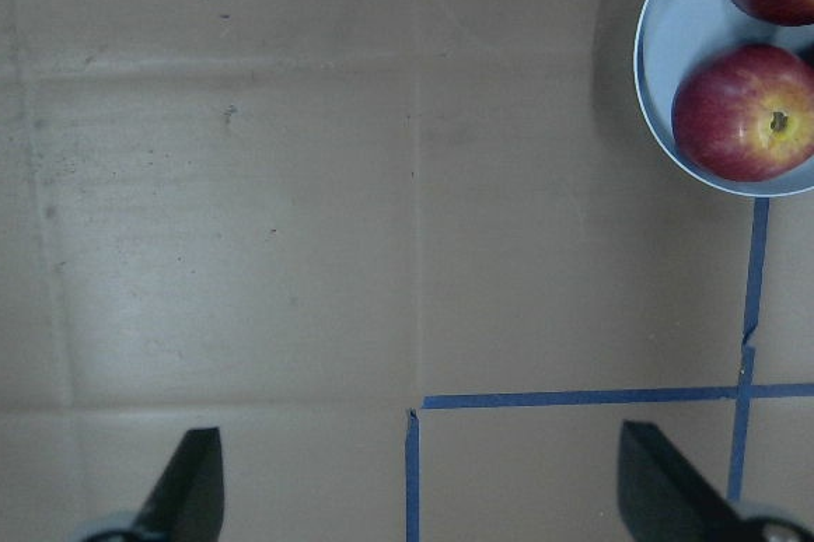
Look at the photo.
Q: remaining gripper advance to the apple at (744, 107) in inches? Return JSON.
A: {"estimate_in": 8}
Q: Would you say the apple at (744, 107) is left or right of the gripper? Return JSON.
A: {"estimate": "right"}
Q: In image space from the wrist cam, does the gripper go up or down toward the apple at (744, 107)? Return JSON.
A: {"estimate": "up"}
